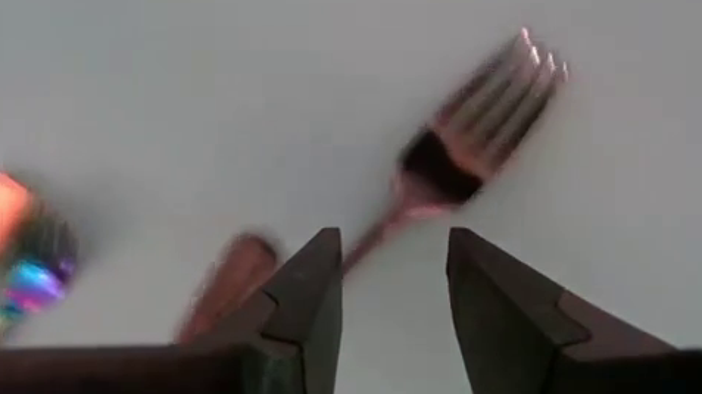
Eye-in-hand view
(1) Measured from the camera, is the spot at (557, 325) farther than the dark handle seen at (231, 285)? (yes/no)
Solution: no
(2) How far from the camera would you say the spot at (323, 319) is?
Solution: 7.2 cm
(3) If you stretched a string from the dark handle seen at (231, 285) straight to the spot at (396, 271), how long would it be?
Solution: 5.9 cm
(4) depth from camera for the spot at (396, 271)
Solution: 16.5 cm
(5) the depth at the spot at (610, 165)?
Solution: 15.0 cm
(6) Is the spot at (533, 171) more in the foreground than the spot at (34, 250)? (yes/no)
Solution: yes
